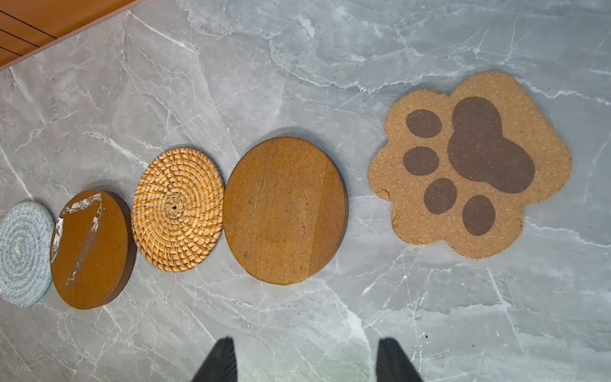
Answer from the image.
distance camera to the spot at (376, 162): 25.7 cm
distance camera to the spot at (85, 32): 40.8 cm
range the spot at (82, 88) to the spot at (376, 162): 35.7 cm
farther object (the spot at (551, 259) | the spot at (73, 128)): The spot at (73, 128)
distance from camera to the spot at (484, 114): 23.1 cm
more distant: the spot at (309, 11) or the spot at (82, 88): The spot at (82, 88)
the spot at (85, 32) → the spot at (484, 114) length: 44.8 cm
